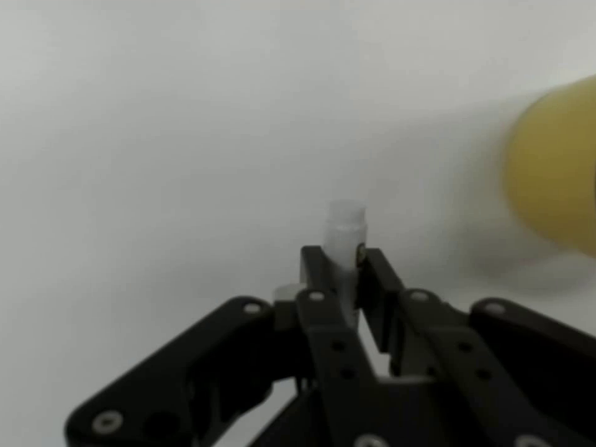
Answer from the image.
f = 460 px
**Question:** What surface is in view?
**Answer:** A plain, whitish flat surface

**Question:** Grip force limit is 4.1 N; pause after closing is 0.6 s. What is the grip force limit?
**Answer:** The grip force limit is 4.1 N.

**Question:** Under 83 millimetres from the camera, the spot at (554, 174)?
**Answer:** no

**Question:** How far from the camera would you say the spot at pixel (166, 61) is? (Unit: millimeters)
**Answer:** 237 millimetres

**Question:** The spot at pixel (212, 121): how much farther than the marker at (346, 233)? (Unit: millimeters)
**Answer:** 84 millimetres

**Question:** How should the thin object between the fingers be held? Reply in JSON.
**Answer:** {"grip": "light but firm, across its sides", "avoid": "squeezing hard or letting it twist"}

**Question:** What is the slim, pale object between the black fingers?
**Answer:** It looks like a white marker or a similar pen-shaped object.

